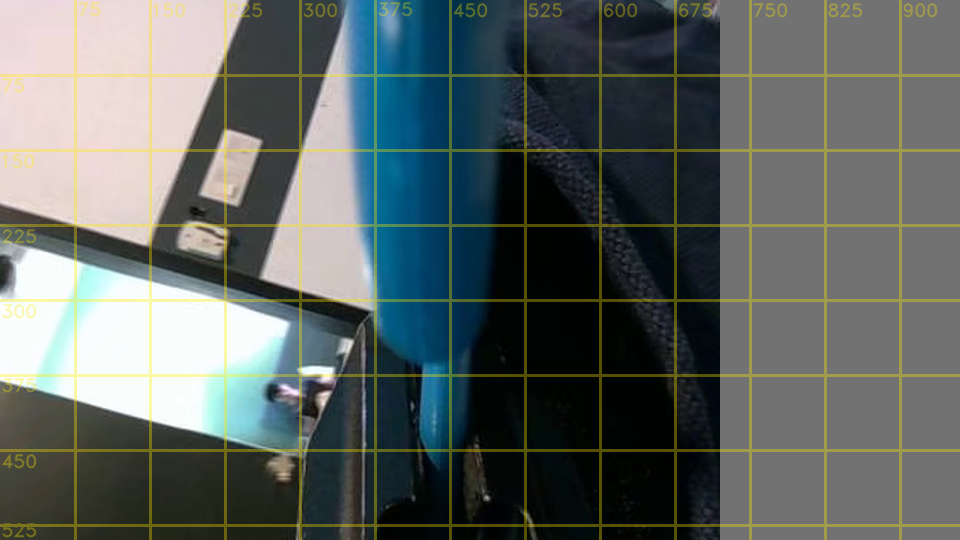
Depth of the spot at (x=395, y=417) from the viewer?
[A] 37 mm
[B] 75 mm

B

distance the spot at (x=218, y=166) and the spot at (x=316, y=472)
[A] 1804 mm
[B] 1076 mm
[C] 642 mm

B

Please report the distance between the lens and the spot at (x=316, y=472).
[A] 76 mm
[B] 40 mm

A

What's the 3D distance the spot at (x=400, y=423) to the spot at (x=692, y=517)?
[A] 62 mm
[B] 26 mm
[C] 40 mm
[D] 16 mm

C

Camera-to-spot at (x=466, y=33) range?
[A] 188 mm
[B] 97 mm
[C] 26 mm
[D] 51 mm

D

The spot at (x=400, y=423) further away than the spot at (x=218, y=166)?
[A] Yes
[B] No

B

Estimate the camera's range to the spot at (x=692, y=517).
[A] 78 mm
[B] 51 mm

A

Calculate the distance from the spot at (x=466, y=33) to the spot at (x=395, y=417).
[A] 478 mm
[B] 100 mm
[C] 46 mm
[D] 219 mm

C

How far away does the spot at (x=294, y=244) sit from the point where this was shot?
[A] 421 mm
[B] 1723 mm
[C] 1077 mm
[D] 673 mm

C

